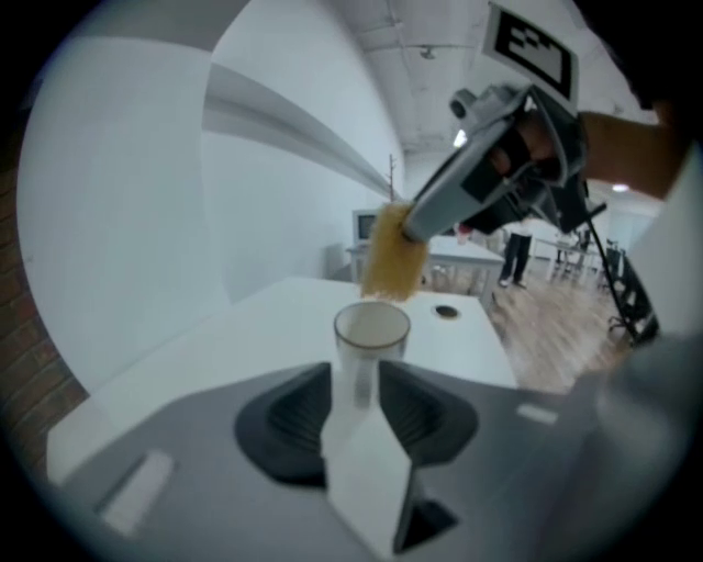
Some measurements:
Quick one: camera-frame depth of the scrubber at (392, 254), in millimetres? Approx. 125 mm
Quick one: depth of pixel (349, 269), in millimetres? Approx. 1511 mm
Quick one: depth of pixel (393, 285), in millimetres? Approx. 136 mm
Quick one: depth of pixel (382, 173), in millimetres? Approx. 1893 mm
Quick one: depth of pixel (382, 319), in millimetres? Approx. 185 mm
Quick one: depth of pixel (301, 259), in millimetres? Approx. 914 mm
